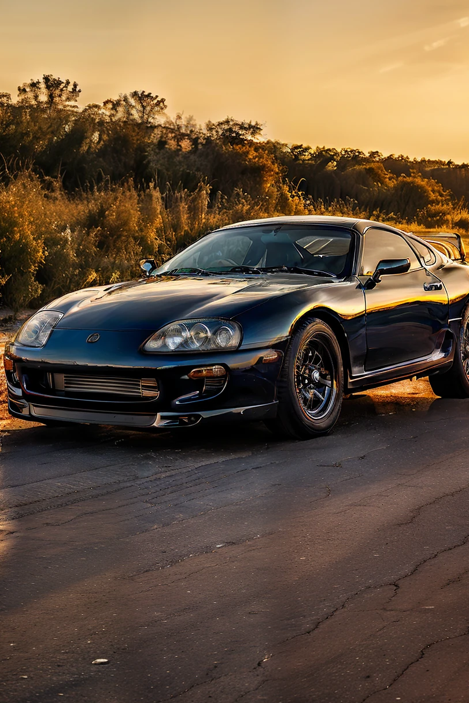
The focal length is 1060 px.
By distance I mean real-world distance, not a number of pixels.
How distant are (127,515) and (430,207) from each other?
44.9m

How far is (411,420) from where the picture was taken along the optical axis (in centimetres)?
786

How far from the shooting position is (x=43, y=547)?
4.74 meters

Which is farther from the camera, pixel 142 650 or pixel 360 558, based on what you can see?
pixel 360 558

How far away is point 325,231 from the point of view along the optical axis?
27.1 feet

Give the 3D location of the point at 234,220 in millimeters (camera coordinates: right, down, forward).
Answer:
(0, -2664, 21489)

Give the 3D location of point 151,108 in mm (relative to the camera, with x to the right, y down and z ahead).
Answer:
(-3032, -8862, 38514)

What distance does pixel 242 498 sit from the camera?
18.3ft

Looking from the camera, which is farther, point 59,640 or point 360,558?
point 360,558

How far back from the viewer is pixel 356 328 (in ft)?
24.8

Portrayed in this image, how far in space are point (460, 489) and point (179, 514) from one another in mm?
1577

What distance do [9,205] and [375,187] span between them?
147ft

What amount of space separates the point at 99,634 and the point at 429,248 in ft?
19.9

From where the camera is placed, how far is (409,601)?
4.02 metres

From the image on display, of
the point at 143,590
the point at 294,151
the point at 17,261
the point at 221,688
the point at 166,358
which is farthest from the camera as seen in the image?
the point at 294,151

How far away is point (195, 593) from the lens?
13.6 ft

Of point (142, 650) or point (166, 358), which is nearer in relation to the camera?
point (142, 650)

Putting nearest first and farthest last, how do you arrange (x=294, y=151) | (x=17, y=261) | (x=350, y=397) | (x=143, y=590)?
(x=143, y=590)
(x=350, y=397)
(x=17, y=261)
(x=294, y=151)

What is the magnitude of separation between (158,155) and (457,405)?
26557 millimetres

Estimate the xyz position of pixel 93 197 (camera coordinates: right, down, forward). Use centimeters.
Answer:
(-252, -276, 1895)

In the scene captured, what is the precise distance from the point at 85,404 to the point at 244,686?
3739 millimetres

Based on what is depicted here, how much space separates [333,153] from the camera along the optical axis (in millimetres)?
77807

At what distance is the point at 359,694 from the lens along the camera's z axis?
3206mm
